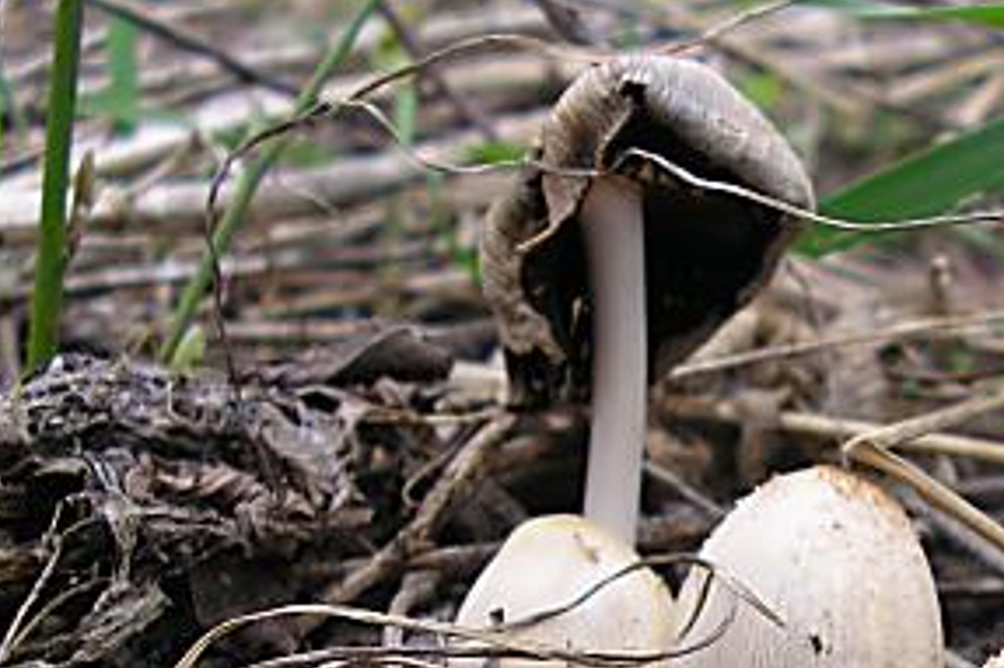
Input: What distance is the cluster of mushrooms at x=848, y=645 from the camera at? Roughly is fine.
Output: 158 millimeters
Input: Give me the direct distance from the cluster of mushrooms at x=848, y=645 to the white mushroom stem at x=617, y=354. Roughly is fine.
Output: 42 millimeters
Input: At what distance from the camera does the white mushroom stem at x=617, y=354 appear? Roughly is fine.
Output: 186 millimeters
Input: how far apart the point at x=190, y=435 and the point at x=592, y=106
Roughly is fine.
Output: 40 millimeters
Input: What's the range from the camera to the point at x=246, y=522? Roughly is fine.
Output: 168 millimeters
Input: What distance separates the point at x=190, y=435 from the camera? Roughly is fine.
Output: 172 millimeters
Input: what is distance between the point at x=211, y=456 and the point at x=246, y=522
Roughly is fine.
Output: 9 millimeters
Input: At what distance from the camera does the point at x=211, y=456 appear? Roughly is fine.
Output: 173 millimeters
